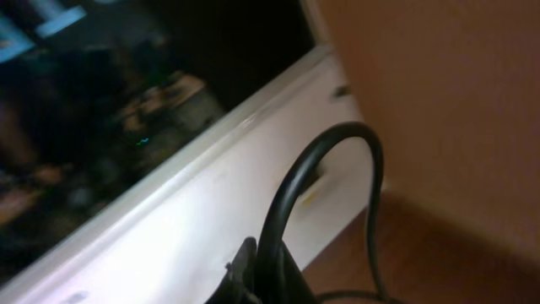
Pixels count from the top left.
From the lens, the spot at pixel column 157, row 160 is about 18.6 inches away.
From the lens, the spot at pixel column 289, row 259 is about 3.0 inches away.
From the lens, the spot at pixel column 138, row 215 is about 16.4 inches away.
